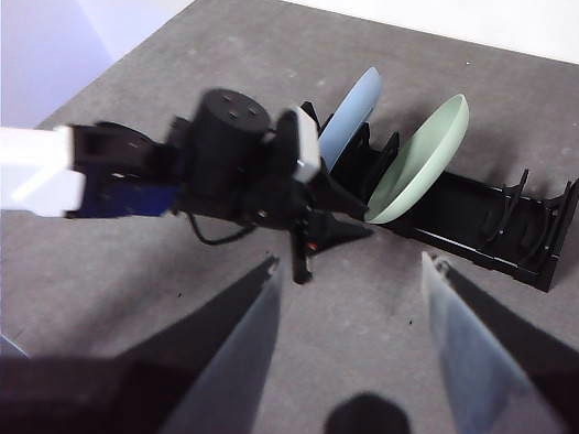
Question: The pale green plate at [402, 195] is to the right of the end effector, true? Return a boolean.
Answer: True

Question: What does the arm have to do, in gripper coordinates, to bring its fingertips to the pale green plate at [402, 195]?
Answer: 0.046 m right, 0.146 m down and 0.378 m forward

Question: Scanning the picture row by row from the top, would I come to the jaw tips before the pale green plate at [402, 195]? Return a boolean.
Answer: False

